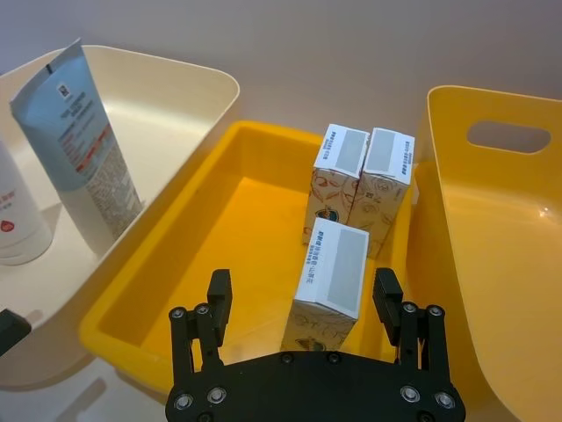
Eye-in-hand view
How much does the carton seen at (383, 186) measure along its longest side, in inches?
3.4 in
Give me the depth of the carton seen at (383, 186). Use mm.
257 mm
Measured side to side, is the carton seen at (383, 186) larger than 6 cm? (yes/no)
No
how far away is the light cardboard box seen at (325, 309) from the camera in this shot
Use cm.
18.1 cm
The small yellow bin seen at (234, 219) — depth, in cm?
34.8 cm
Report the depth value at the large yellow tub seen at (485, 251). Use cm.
34.4 cm
